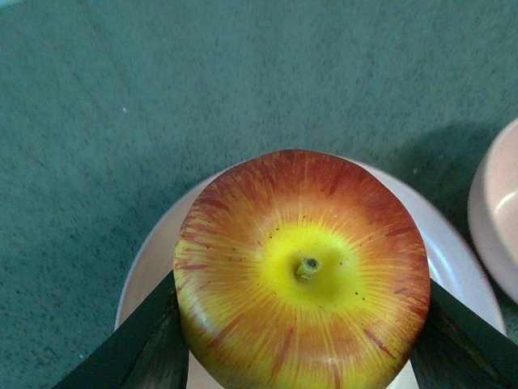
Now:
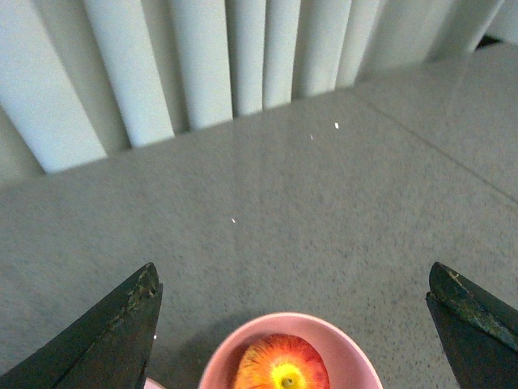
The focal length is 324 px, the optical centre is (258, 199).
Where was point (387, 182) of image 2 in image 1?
out of view
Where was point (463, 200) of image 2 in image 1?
out of view
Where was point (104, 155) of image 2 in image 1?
out of view
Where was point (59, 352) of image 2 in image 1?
on the gripper
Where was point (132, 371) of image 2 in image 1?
on the gripper
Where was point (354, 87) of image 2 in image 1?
out of view
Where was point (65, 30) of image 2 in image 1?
out of view
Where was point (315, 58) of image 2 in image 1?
out of view
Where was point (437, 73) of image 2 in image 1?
out of view
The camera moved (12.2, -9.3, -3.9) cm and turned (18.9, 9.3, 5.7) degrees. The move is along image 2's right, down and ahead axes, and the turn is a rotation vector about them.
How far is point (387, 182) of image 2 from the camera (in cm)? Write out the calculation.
Match in image 1: out of view, so can't triangulate
Depth by eye ≈ 45.3 cm
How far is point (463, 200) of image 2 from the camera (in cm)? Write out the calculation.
Match in image 1: out of view, so can't triangulate
Depth by eye ≈ 43.1 cm
